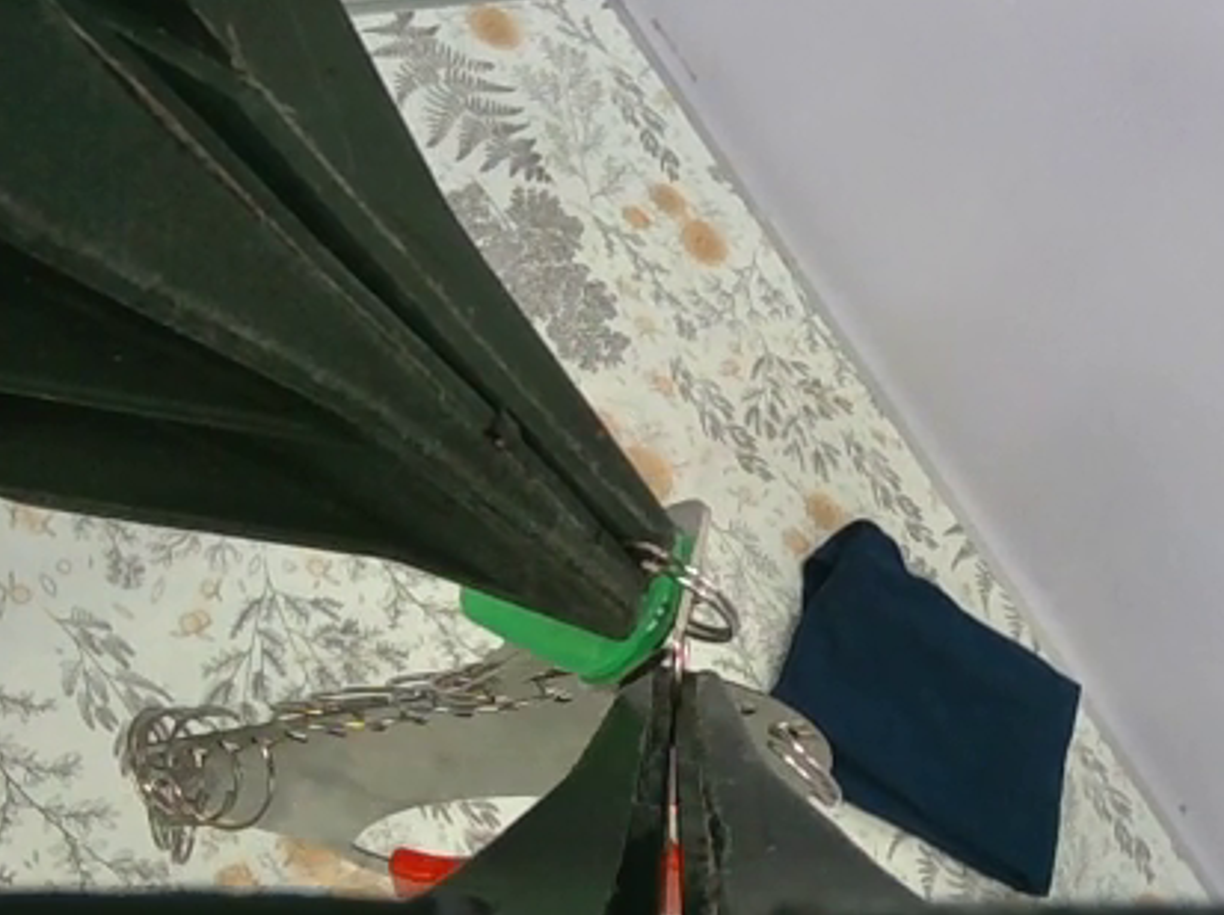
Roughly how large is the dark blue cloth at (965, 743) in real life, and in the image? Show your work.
Real span ≈ 22.3 cm
Edge pixels: (800, 613), (1060, 819)
Apparent span = √((1060 - 800)² + (819 - 613)²) = 332 px
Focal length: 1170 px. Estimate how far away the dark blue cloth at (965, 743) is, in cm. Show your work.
Depth = focal length × real span / apparent span = 1170 × 22.3 / 332 = 78.6 cm
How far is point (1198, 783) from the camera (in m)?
0.838
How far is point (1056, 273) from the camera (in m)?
0.764
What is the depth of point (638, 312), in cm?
78.7
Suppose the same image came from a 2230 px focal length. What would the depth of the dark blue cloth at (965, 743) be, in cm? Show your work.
Depth = focal length × real span / apparent span = 2230 × 22.3 / 332 = 149.8 cm
